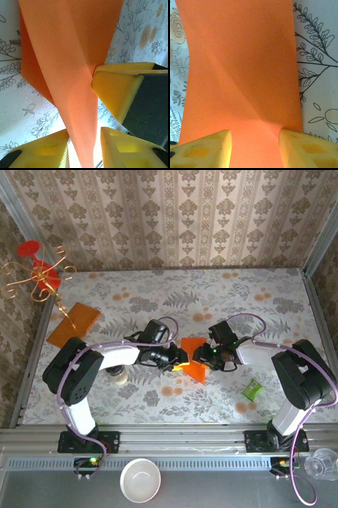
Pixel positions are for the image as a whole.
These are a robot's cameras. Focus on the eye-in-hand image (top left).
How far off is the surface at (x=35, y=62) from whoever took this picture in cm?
8.8 cm
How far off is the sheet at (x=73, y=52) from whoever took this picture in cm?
10.7 cm
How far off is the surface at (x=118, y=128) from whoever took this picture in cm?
30.4 cm
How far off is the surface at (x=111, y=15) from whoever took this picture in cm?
12.8 cm
